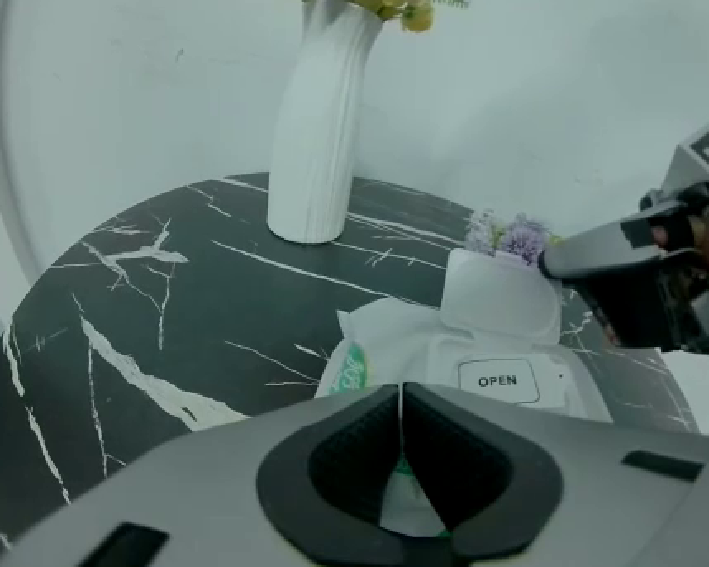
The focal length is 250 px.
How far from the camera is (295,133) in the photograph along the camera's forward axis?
21.5cm

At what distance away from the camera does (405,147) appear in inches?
22.87

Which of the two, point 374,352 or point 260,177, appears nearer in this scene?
point 374,352

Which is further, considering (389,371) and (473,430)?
(389,371)

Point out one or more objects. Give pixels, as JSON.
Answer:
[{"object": "label reading OPEN", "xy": [498, 382]}]

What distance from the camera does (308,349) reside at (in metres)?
0.176

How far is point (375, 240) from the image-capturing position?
320mm

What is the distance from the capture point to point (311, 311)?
8.07 inches

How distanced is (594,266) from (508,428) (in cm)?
12.3

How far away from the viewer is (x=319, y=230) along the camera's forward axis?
0.901 feet

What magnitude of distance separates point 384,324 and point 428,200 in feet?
1.485

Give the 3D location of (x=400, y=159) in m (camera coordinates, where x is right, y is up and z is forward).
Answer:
(0.113, 0.325, 0.596)

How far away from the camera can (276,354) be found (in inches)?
6.63

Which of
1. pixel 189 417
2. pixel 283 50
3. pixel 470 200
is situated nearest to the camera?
pixel 189 417

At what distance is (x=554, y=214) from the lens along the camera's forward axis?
42.8cm

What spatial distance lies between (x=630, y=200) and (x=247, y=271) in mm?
643

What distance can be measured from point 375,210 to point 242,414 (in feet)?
1.140

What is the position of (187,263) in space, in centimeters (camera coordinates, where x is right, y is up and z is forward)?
(-15.7, 1.7, 22.0)
